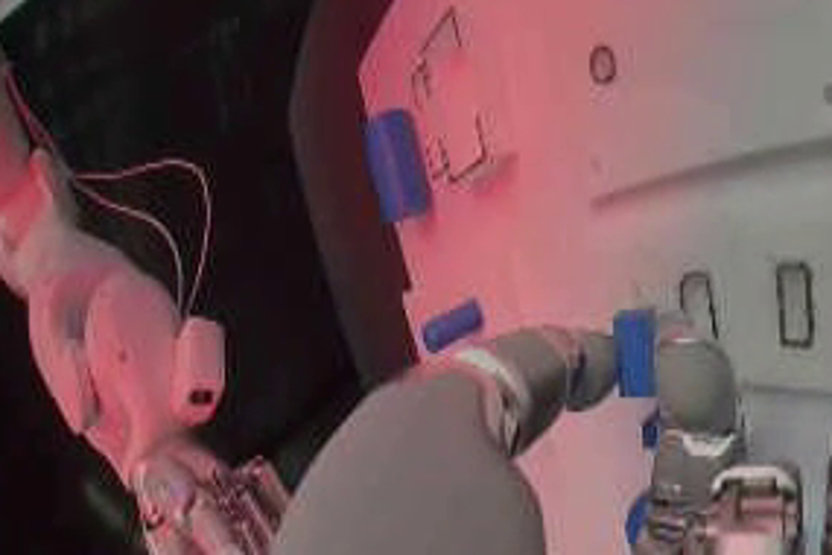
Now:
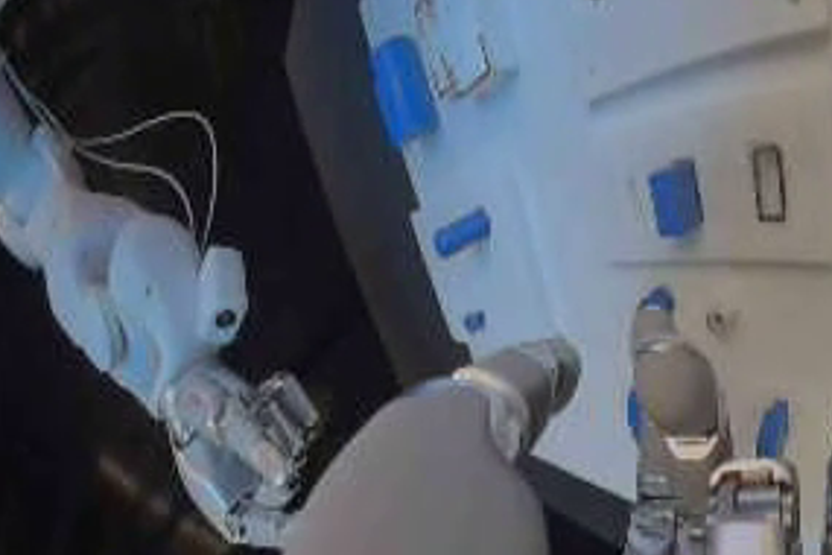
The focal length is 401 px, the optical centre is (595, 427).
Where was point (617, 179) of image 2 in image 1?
[623, 286]
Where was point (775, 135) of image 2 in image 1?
[802, 252]
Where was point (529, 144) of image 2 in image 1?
[527, 239]
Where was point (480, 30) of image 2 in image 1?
[477, 111]
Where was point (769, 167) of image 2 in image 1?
[794, 287]
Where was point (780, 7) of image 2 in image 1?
[814, 106]
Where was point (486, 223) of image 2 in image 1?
[478, 316]
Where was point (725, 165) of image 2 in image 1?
[745, 281]
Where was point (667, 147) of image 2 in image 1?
[680, 256]
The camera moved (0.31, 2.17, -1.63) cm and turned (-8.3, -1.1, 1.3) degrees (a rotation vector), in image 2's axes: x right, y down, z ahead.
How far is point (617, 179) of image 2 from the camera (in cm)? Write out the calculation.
Same point in image 1: (623, 286)
Lens distortion: too large to triangulate
Depth ≈ 18.1 cm
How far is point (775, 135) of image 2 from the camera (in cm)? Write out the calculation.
Same point in image 1: (802, 252)
Lens distortion: too large to triangulate
Depth ≈ 12.4 cm
